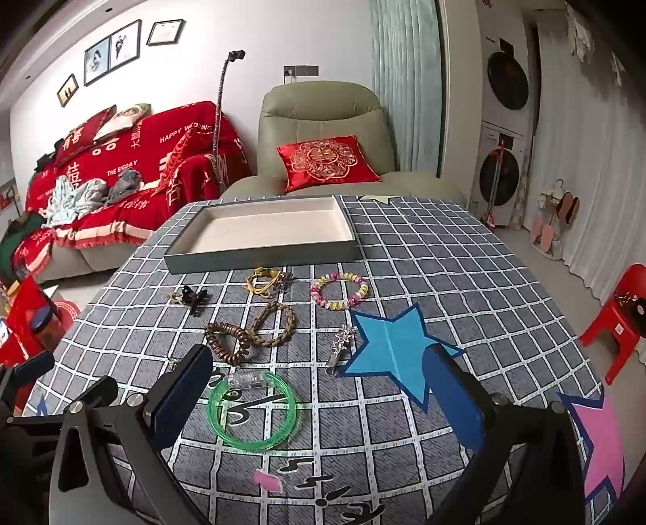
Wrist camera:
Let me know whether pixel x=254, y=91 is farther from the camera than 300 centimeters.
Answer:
no
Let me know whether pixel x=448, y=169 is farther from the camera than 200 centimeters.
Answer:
no
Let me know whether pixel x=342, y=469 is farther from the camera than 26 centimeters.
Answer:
no
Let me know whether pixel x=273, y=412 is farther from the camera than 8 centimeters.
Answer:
yes
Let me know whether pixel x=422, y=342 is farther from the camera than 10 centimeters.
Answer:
yes
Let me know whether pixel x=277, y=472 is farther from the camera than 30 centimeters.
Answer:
no
